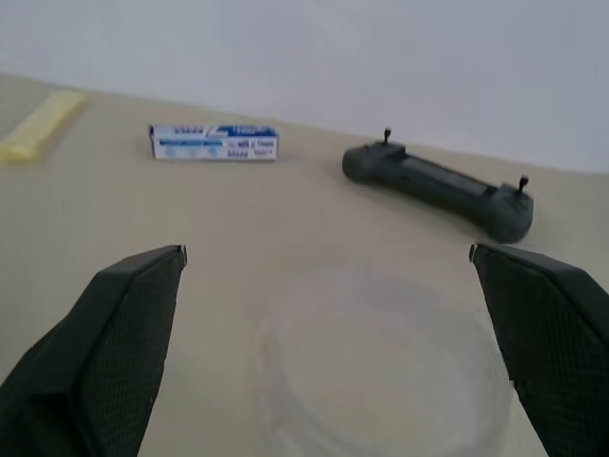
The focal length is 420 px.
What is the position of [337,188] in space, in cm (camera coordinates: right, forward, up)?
(4.1, 52.5, 5.0)

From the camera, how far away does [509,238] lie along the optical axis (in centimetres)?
46.3

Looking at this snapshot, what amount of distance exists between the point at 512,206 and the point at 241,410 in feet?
1.221

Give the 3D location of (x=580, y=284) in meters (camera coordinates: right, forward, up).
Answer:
(0.047, 0.071, -0.009)

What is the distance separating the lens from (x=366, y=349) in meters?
0.310

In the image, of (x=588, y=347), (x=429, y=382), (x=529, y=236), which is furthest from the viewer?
(x=529, y=236)

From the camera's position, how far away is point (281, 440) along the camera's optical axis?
0.239m

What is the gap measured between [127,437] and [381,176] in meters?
0.484

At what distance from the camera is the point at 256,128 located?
0.548 metres

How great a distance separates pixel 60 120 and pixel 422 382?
0.560 m

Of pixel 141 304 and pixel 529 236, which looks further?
pixel 529 236

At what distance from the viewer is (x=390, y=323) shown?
13.24 inches

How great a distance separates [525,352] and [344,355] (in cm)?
23.3

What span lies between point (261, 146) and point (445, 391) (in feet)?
1.215

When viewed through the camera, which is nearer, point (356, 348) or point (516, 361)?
point (516, 361)

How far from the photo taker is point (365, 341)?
31.6cm

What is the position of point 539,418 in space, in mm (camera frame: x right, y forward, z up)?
(42, 75, -34)

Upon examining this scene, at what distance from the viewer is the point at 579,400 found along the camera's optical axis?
6.5 cm

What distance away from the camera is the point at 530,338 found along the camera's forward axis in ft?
0.255

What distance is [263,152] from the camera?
54.8cm

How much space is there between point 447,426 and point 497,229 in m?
0.269

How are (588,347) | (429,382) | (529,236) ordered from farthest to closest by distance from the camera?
(529,236), (429,382), (588,347)

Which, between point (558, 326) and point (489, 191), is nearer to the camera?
point (558, 326)
